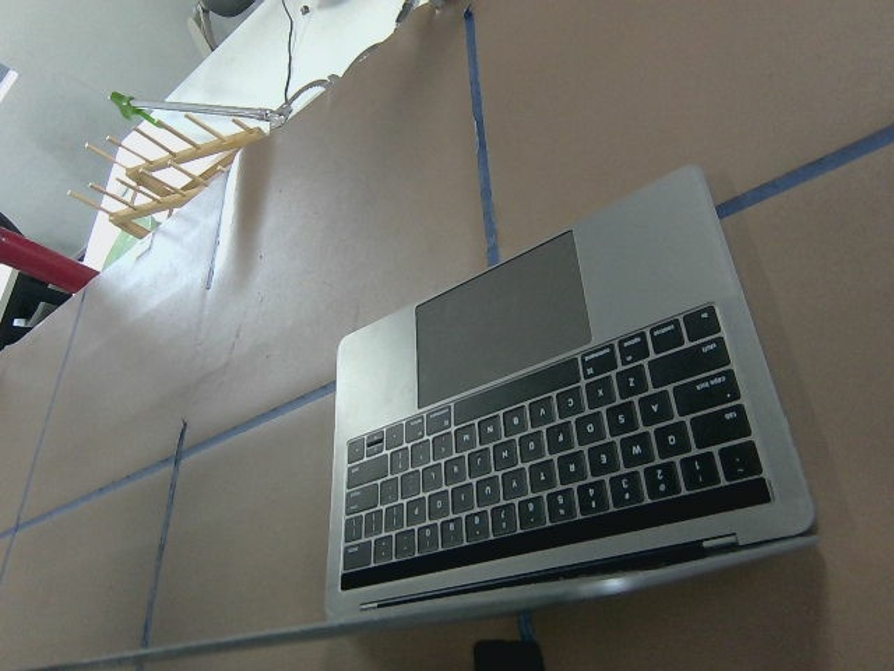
For my lab report, what is the width of the keyboard? (in mm) Tell me briefly. Answer: Best guess: 103 mm.
Along the viewing direction, how far away is the keyboard? (in mm) Tell me briefly. Answer: 339 mm, roughly.
